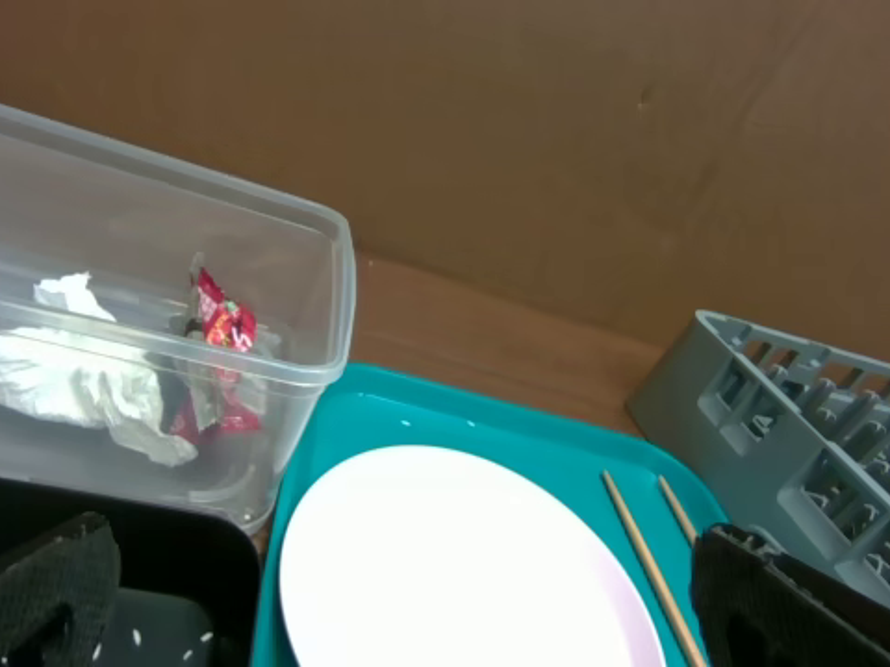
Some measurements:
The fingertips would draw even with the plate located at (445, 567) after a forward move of 15 cm.
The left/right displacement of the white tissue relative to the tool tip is 16 cm to the left.
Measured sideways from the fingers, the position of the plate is 2 cm to the right.
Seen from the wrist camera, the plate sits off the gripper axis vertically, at 16 cm down.
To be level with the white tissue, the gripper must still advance 17 cm.
